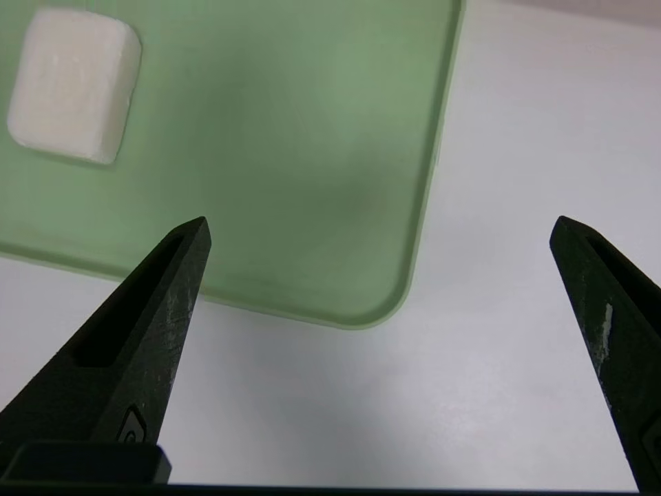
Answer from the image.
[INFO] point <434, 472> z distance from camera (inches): 10.8
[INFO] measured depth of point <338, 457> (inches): 10.9
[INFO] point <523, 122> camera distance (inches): 11.0
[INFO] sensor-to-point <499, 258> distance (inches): 10.9
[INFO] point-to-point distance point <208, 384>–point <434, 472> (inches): 6.0
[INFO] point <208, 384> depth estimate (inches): 11.2
